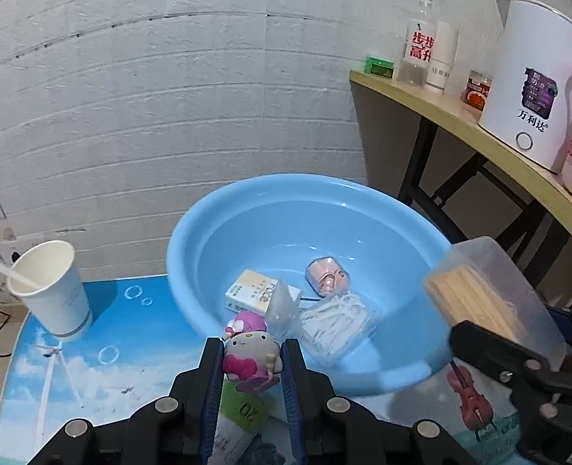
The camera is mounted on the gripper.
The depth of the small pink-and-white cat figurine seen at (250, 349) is 103 millimetres.
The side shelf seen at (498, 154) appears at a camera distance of 283 millimetres.
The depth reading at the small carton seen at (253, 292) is 278 millimetres.
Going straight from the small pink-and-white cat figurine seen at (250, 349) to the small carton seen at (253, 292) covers 176 millimetres.
